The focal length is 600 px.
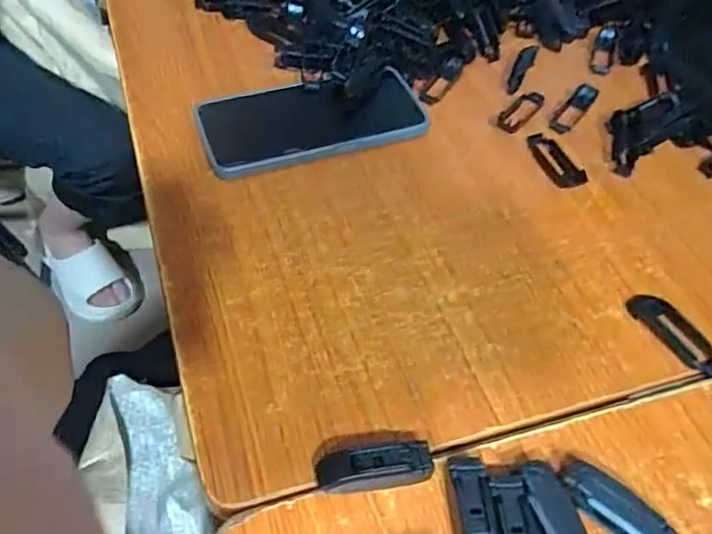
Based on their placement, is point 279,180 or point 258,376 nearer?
point 258,376

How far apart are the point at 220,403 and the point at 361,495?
0.087m

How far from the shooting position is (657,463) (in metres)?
0.327

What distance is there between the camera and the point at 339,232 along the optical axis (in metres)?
0.397

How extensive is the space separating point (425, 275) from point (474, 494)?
13.8 centimetres

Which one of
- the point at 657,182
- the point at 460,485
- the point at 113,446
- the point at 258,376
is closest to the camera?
the point at 460,485

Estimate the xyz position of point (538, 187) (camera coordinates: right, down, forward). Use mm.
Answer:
(127, -56, 442)

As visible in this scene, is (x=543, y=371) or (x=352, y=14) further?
(x=352, y=14)

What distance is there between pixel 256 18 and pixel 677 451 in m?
0.451

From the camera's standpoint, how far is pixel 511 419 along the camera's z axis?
13.10 inches

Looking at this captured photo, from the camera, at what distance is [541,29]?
56.1 cm

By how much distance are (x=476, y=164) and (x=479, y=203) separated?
4.0 centimetres

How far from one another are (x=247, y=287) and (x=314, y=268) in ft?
0.145

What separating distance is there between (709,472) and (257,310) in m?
0.251

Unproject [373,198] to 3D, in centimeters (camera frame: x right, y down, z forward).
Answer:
(1.1, -4.7, 41.8)

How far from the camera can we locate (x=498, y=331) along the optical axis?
365 millimetres

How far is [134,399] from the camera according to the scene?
417 mm

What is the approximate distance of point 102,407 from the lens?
15.19 inches

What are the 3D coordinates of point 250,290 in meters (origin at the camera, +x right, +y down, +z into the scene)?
(-0.065, 0.015, 0.362)

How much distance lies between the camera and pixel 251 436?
0.308 meters

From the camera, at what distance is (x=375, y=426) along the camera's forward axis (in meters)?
0.320

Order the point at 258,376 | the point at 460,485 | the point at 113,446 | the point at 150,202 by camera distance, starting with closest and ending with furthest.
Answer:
1. the point at 460,485
2. the point at 258,376
3. the point at 113,446
4. the point at 150,202

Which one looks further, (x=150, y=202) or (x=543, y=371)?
(x=150, y=202)
